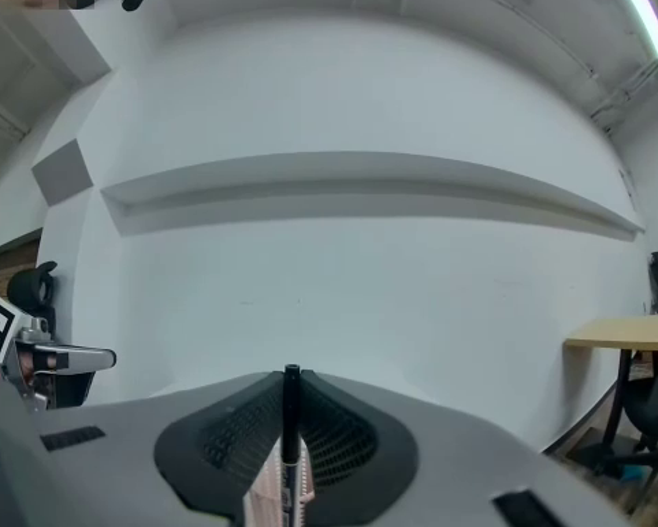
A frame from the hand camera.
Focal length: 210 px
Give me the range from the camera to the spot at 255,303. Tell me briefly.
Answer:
The spot at 255,303 lies at roughly 0.642 m from the camera.
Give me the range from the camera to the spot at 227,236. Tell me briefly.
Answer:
The spot at 227,236 lies at roughly 0.679 m from the camera.
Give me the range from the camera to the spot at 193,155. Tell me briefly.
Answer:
The spot at 193,155 lies at roughly 0.560 m from the camera.
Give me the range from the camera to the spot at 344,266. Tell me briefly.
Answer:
The spot at 344,266 lies at roughly 0.706 m from the camera.
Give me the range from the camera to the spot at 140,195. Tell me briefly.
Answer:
The spot at 140,195 lies at roughly 0.617 m from the camera.
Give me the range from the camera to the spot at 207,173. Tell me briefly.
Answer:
The spot at 207,173 lies at roughly 0.610 m from the camera.
